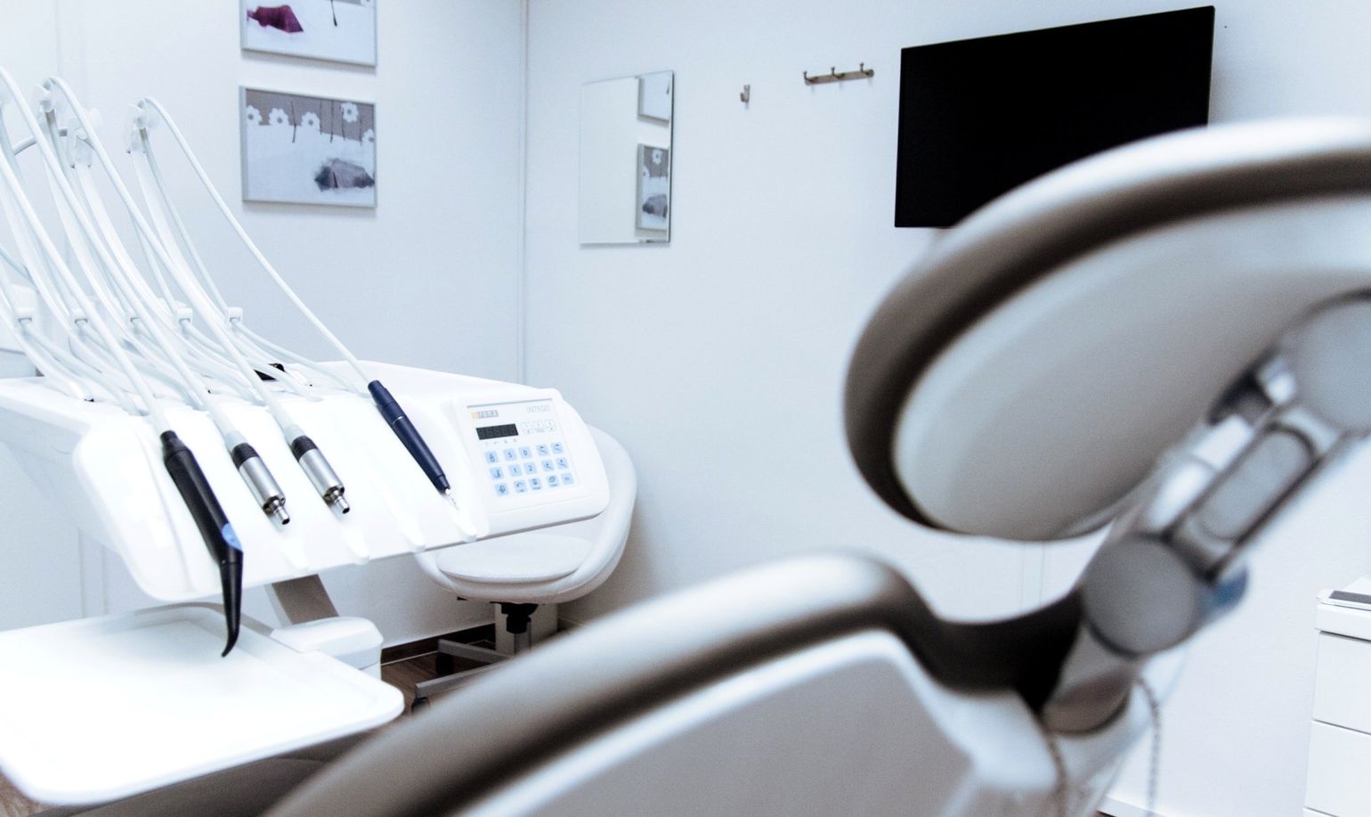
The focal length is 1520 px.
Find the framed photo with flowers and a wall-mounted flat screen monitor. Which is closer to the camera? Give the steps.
Framed photo with flowers: pixel (307, 149), depth ≈ 341.1 cm
Wall-mounted flat screen monitor: pixel (1041, 104), depth ≈ 274.5 cm
Depths: 274.5 < 341.1
Closer to the camera: wall-mounted flat screen monitor
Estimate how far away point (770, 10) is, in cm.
326.3
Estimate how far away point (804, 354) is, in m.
3.255
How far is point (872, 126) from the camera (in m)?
3.085
